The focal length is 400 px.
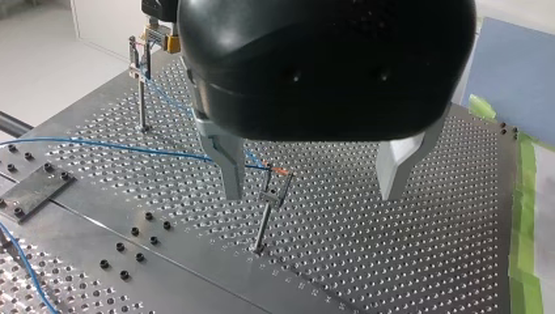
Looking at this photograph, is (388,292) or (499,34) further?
(499,34)

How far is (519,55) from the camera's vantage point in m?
1.191

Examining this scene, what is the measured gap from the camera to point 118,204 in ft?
1.895

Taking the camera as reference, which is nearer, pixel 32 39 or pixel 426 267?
pixel 426 267

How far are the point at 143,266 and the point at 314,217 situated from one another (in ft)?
0.871

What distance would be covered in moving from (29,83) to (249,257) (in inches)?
66.11

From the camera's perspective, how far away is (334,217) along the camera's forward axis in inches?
25.39

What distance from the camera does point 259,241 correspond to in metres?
0.560

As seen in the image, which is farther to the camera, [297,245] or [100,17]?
[100,17]

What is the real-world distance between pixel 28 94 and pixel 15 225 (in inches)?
57.07

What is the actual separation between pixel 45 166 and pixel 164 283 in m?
0.262

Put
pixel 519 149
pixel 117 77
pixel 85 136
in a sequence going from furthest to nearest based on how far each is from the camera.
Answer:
pixel 519 149, pixel 117 77, pixel 85 136

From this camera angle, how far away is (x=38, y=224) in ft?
1.733

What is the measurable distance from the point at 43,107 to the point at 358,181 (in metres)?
1.508

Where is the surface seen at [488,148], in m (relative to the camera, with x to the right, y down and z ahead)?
(0.462, -0.038, 0.888)

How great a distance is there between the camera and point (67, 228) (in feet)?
1.749

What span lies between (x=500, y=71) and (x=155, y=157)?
3.308ft

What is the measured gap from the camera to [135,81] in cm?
78.9

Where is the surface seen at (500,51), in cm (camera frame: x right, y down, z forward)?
(66.0, -34.3, 120.1)

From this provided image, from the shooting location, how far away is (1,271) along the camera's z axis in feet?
1.557

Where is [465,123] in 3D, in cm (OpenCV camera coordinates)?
(43.5, -10.0, 94.3)

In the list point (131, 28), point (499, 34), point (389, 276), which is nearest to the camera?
point (389, 276)

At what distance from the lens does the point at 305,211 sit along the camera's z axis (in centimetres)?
64.3
